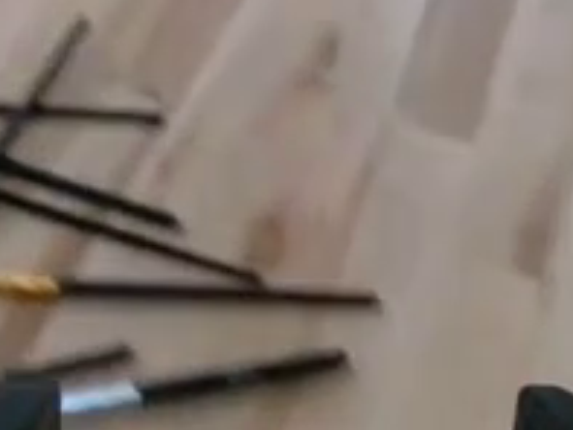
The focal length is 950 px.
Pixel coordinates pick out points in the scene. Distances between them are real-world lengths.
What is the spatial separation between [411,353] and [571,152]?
0.482ft

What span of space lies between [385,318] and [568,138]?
0.148 m

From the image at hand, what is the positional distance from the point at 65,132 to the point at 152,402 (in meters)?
0.139

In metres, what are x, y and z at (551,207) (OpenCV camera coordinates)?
(0.118, -0.003, 0.438)

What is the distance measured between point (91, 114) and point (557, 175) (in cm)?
21.6

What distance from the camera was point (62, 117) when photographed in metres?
0.421

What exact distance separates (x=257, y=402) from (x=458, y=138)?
6.88 inches

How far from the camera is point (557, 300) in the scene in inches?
15.95

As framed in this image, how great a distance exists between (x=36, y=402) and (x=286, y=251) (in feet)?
0.991

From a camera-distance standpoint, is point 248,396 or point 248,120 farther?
point 248,120

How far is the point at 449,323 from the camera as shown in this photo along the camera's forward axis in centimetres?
38.8

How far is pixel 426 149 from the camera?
1.469 ft

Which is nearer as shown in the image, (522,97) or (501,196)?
(501,196)

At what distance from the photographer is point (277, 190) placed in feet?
1.368

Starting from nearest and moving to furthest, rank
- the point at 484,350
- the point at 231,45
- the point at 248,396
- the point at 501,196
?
the point at 248,396, the point at 484,350, the point at 501,196, the point at 231,45

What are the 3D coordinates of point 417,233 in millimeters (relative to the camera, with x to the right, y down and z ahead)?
(55, 9, 415)

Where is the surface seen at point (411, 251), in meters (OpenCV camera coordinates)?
(0.052, 0.016, 0.409)

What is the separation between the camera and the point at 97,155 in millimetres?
411

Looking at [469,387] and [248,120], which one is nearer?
[469,387]

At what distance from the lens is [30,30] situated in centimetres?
45.3

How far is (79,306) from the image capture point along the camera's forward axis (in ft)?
1.190

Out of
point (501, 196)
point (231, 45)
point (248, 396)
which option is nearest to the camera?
point (248, 396)

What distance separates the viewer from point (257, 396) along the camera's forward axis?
0.352 meters
